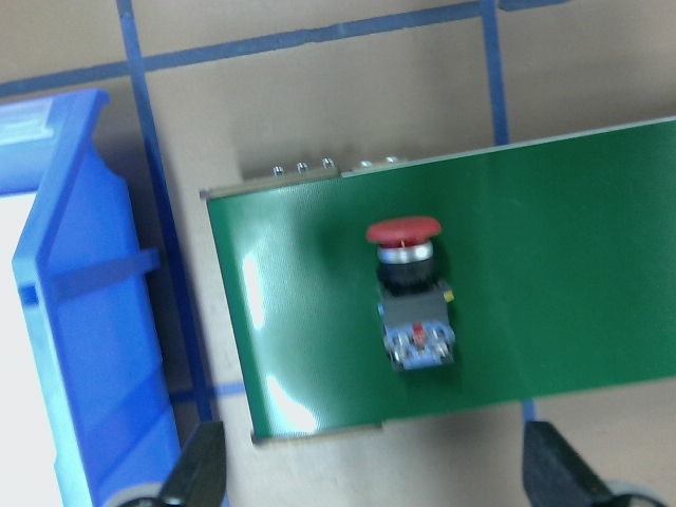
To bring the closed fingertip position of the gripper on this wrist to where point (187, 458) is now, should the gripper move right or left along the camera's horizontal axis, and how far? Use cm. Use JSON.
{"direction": "left", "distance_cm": 5.1}

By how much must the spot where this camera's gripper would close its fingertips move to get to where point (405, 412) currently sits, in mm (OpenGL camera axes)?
(26, -36, -133)

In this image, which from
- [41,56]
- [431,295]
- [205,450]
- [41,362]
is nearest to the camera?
[205,450]

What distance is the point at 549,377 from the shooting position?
0.947 ft

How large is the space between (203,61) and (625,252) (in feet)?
0.960

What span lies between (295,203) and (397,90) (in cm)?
11.9

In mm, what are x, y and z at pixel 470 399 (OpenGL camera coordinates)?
(77, -86, -291)

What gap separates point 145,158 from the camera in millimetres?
343

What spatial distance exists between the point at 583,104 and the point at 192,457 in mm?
331

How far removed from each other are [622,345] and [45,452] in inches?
15.18

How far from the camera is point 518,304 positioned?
0.285 meters

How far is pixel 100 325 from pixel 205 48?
0.636 ft

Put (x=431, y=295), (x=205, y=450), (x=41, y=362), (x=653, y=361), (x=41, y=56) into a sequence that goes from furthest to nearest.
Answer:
(x=41, y=56)
(x=653, y=361)
(x=431, y=295)
(x=41, y=362)
(x=205, y=450)

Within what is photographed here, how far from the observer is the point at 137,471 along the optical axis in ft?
0.980

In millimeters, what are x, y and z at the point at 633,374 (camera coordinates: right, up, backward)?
(172, -70, -287)

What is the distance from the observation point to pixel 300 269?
28.5 centimetres

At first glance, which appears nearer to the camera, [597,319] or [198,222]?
[597,319]

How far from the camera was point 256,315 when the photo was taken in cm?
28.9

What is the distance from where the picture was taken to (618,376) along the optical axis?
28.7cm

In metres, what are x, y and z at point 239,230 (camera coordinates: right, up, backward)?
(-0.058, 0.014, -0.281)

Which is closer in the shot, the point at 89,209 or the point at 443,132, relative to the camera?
the point at 89,209

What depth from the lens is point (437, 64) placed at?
331 mm

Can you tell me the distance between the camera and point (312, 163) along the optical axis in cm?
34.1

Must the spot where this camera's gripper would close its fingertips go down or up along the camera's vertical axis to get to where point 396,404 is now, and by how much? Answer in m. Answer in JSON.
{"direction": "down", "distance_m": 0.031}

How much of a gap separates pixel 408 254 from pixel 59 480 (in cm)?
20.4

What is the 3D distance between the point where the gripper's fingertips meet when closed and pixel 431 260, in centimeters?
13.3

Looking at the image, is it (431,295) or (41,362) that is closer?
(41,362)
